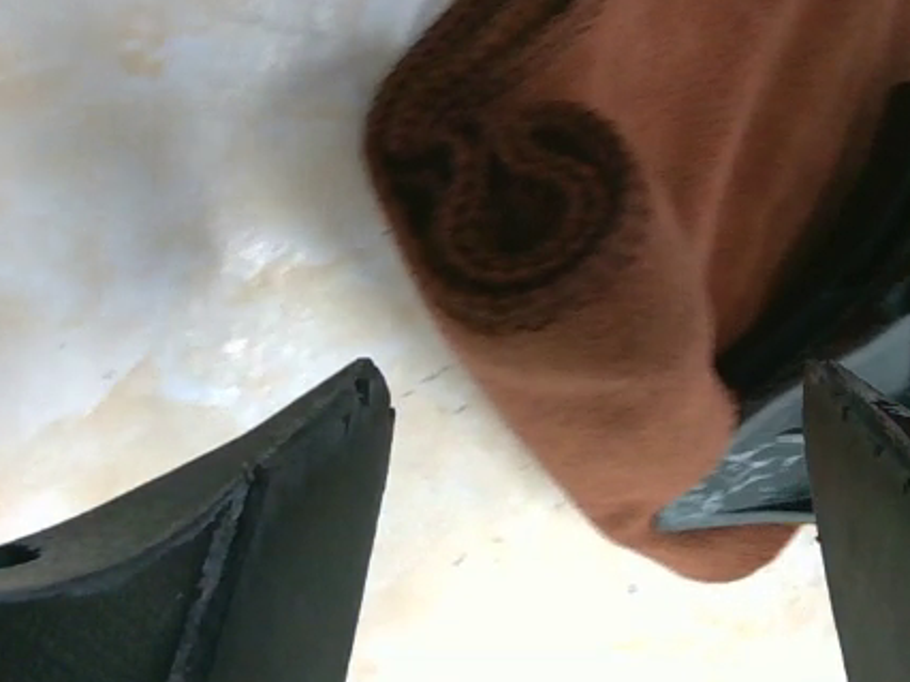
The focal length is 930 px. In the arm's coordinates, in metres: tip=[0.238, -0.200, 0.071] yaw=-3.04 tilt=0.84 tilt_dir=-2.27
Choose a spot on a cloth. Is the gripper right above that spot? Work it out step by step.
Cloth: at (633, 244)
Where the gripper would land: (504, 335)
Error right in the image ≈ 0.019 m
Error up in the image ≈ 0.016 m
Image right, in the arm's axes = (cos(yaw), sin(yaw)) = (cos(-3.04), sin(-3.04)) = (-0.995, -0.101)
Image up, in the arm's axes = (-sin(yaw), cos(yaw)) = (0.101, -0.995)
Move = error right × image right + error up × image up = 0.019 × (-0.995, -0.101) + 0.016 × (0.101, -0.995) = (-0.017, -0.018) m
Goal = tip + move = (0.238, -0.200) + (-0.017, -0.018) = (0.221, -0.218) m
Length of the move = √((-0.017)² + (-0.018)²) = 0.025 m
Lined up (within 0.02 m)? 0.025 ≥ 0.02, so no
